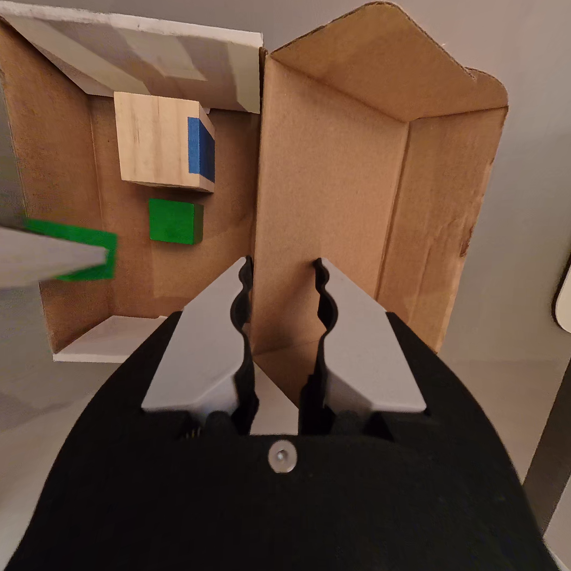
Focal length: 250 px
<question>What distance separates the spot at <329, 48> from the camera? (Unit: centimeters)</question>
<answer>9.6 cm.</answer>
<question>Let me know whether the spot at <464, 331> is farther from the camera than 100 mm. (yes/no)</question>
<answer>Yes.</answer>
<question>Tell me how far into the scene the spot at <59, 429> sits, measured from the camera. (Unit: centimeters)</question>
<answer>21.0 cm.</answer>
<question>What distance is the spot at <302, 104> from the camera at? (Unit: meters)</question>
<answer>0.117 m.</answer>
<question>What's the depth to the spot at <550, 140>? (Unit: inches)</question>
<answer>6.6 in.</answer>
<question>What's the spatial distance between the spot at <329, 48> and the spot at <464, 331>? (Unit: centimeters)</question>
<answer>21.3 cm.</answer>
